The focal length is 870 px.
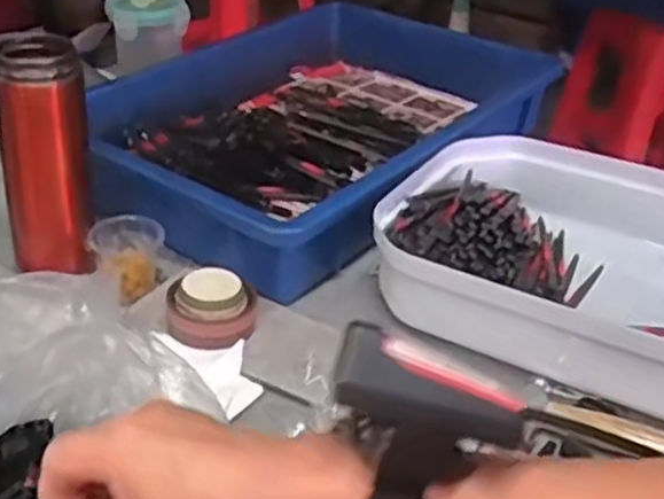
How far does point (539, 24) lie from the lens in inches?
105.97

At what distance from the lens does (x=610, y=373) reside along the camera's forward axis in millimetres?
522

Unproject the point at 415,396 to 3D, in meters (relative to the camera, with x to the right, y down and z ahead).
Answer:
(0.030, 0.052, 0.314)

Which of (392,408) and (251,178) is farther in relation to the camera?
(251,178)

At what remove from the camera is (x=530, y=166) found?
713 mm

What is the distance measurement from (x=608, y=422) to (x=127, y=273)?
0.33 m

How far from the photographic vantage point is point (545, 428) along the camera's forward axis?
20.42 inches

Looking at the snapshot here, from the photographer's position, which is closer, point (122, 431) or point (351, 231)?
point (122, 431)

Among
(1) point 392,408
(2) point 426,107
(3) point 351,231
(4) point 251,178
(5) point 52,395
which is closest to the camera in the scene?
(1) point 392,408

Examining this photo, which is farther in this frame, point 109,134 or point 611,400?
point 109,134

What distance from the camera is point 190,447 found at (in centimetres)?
33.1

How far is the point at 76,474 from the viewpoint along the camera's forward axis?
0.34 m

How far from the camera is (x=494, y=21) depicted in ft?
8.63

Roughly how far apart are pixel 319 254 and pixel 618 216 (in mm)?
236

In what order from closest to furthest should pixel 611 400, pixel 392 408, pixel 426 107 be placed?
pixel 392 408
pixel 611 400
pixel 426 107

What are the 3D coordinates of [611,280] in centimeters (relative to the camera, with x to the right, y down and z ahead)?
(20.2, 2.2, 64.2)

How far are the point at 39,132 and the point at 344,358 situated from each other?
34.1 cm

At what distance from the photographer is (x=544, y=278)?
0.64 meters

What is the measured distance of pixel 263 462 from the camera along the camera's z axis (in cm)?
33.1

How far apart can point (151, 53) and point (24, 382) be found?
0.56 metres

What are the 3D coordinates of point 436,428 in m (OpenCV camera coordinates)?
(0.037, 0.064, 0.318)

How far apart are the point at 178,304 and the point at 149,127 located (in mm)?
261

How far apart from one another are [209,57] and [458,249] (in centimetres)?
38.7
